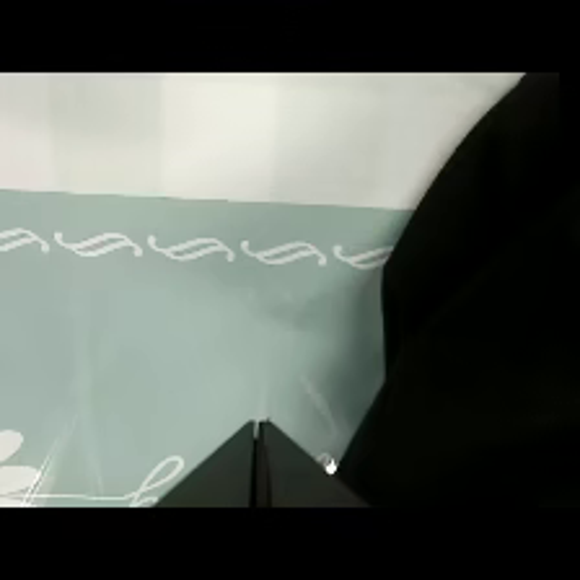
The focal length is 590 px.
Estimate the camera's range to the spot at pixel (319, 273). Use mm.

261 millimetres.

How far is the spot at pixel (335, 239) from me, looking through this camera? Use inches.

10.1 inches.

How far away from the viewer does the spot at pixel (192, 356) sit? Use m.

0.271 metres.

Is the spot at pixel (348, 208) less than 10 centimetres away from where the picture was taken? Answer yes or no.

No.

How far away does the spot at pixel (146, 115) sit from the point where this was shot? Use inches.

9.1 inches.

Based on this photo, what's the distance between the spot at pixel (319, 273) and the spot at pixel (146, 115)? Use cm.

9.7 centimetres.

